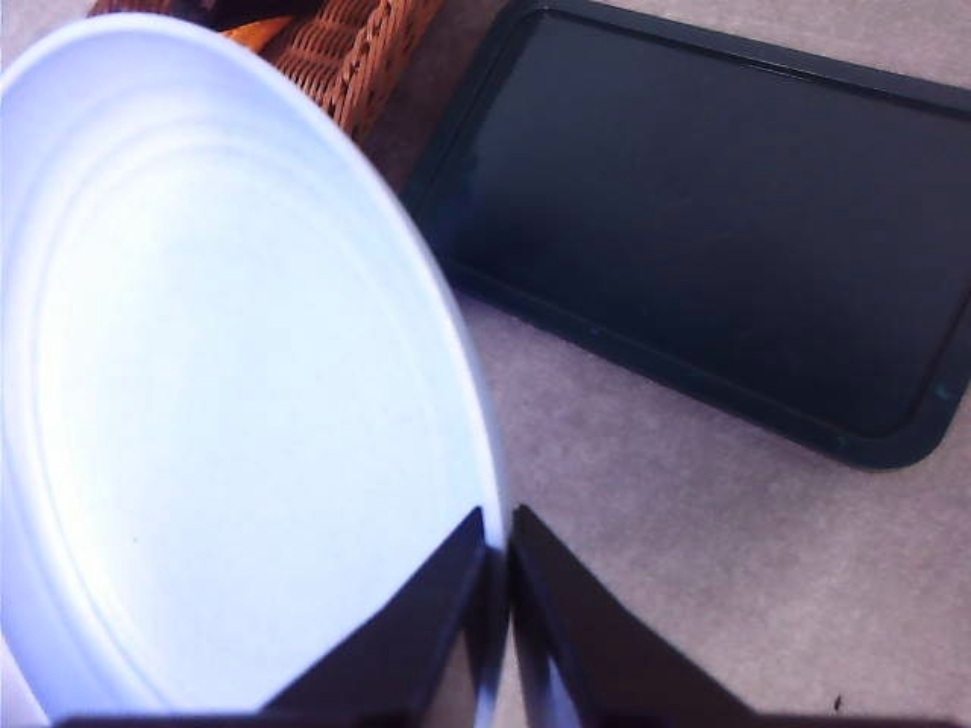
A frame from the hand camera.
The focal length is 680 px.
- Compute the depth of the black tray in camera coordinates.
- 29.7 cm
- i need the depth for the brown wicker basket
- 31.6 cm
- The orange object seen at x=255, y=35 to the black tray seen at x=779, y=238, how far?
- 32.2 cm
